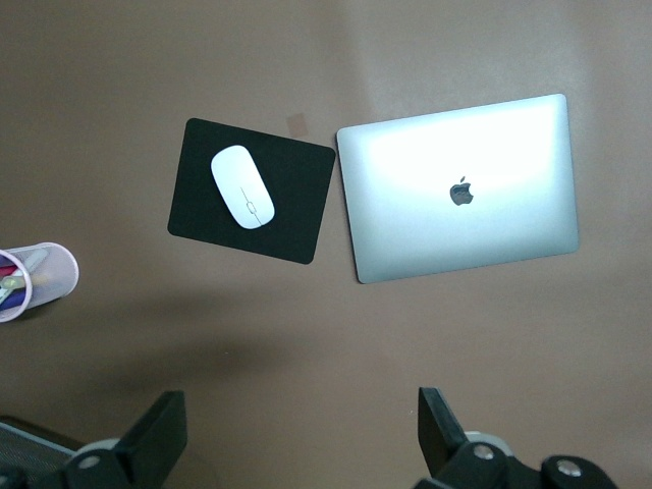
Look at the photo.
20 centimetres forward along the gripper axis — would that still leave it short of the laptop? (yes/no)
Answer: Yes.
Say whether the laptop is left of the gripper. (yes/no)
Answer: No.
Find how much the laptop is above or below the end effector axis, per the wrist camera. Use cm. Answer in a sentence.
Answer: In the wrist camera image, the vertical offset of the laptop from the gripper's pointing line is 10.7 centimetres up.
